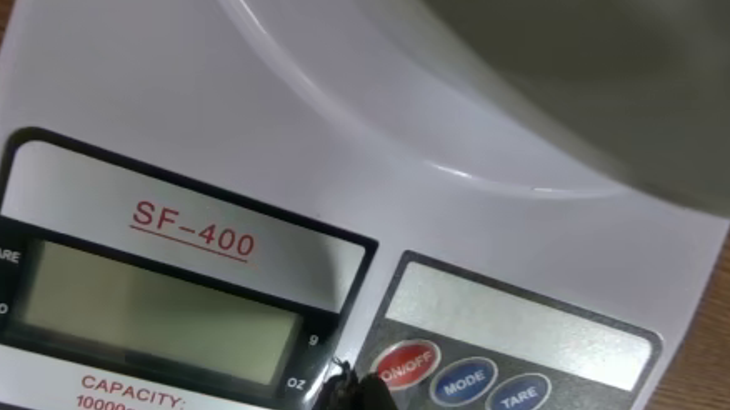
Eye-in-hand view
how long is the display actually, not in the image 1.9 inches
